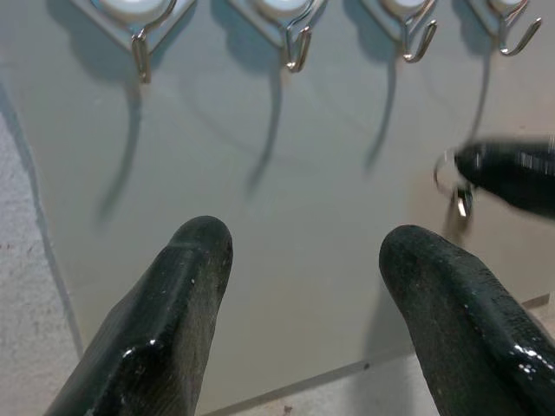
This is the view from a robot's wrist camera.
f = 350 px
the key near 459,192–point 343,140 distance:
8 cm
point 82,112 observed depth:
14 cm
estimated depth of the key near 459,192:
20 cm
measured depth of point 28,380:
15 cm
